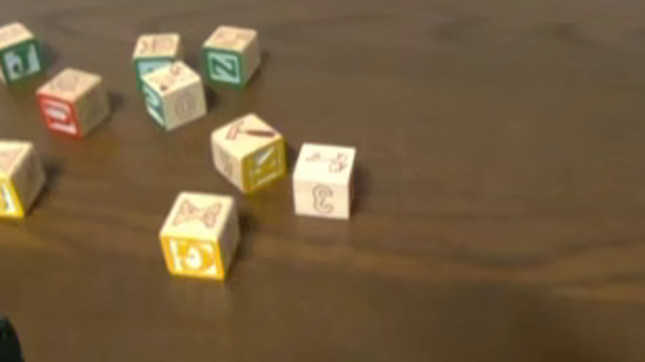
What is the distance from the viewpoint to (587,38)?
20.30 inches

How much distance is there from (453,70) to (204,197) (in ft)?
0.739

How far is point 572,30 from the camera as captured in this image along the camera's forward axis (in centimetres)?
52.4

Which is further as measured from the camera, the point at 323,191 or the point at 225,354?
the point at 323,191

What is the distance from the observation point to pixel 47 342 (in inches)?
12.81

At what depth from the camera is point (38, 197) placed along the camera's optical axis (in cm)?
40.0

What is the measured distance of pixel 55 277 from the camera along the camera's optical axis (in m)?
0.355

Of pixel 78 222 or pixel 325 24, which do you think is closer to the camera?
pixel 78 222

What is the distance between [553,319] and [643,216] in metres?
0.094

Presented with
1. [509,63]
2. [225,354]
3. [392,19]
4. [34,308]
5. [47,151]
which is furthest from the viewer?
[392,19]

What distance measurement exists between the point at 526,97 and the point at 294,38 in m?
0.185

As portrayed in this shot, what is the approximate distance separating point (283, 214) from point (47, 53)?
263mm

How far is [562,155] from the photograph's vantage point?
1.347 ft

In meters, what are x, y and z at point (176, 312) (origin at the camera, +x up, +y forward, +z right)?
(-0.063, 0.336, -0.070)

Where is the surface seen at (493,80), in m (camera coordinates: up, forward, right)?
(0.072, 0.474, 0.122)

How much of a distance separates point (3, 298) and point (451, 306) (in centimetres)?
22.0

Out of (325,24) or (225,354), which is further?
(325,24)

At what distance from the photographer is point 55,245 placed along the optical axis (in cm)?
37.1

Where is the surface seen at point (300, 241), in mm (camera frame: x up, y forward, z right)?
(-32, 367, -11)

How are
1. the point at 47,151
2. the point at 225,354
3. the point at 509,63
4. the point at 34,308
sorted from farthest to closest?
the point at 509,63
the point at 47,151
the point at 34,308
the point at 225,354

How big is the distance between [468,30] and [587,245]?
0.765ft

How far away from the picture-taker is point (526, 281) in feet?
1.120

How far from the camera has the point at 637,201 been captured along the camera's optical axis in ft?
1.242
